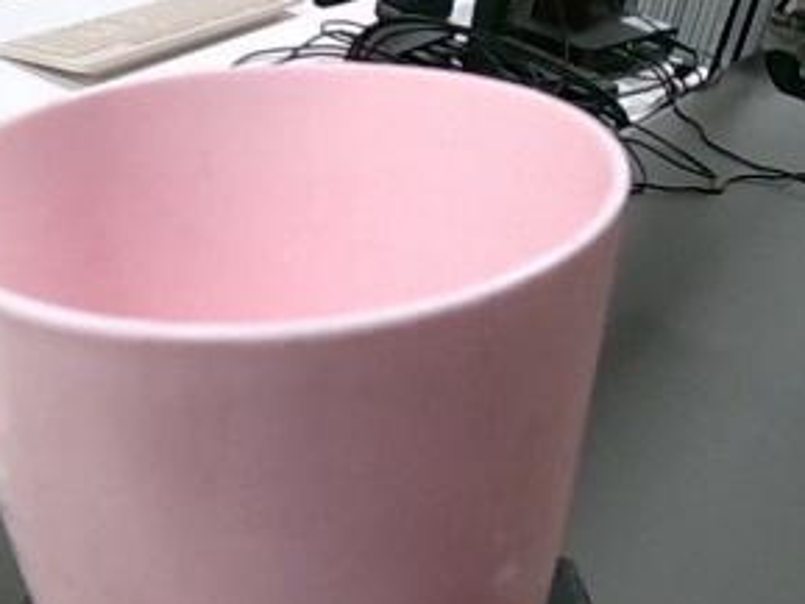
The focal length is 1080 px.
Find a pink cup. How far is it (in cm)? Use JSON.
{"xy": [171, 371], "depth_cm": 8.1}
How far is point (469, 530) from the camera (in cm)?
9.7
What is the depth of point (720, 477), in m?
0.721
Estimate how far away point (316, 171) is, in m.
0.142
